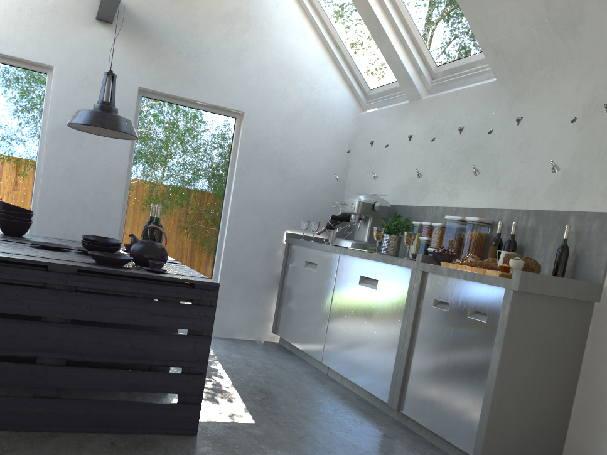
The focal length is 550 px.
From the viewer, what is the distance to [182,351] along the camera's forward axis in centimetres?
263

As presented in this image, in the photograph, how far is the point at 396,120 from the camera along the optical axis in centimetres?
504

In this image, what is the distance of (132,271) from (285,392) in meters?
1.65

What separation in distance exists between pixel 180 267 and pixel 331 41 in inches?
124

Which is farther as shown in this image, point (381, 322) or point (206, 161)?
point (206, 161)

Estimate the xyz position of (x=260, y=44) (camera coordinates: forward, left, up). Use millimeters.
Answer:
(5174, 382, 1666)

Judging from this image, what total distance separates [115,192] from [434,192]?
2.64m

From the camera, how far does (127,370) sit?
8.26 feet

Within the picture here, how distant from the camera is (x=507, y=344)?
2853 millimetres

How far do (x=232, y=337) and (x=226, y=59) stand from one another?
258 centimetres

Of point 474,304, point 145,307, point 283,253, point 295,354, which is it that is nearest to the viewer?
point 145,307

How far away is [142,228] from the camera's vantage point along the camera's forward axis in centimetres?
485

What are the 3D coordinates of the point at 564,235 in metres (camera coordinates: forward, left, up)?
(3.24, -1.44, -0.05)

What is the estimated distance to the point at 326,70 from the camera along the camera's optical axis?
5475mm

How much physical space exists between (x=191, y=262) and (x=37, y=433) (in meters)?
2.81

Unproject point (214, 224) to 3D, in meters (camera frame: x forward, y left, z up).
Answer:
(5.15, 0.83, 0.03)

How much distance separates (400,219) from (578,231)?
4.95 ft

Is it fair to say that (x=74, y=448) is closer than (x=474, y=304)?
Yes

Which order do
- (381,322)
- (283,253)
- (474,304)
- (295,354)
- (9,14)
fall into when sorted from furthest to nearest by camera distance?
(283,253), (295,354), (9,14), (381,322), (474,304)

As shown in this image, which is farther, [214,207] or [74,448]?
[214,207]

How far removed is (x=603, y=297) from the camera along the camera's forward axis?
10.0ft

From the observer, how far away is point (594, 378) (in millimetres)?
3013

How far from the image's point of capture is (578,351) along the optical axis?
3.07 metres
